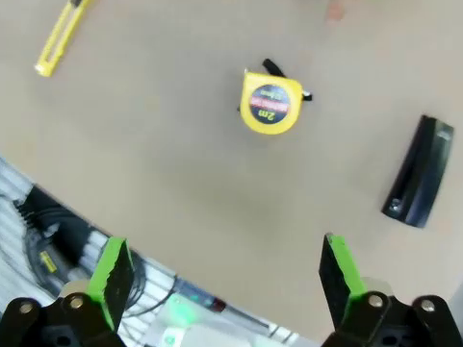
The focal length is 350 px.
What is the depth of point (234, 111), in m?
0.363
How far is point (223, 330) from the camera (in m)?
0.521
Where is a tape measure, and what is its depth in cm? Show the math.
Pixel: (273, 97)
Edges: (244, 81), (295, 121)
Size in pixels = sqrt((295 - 244)**2 + (121 - 81)**2) = 65 px
Real size ~ 6.4 cm
Distance = focal length * real size / size in pixels = 350 * 6.4 / 65 = 34.5 cm
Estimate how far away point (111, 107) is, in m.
0.376
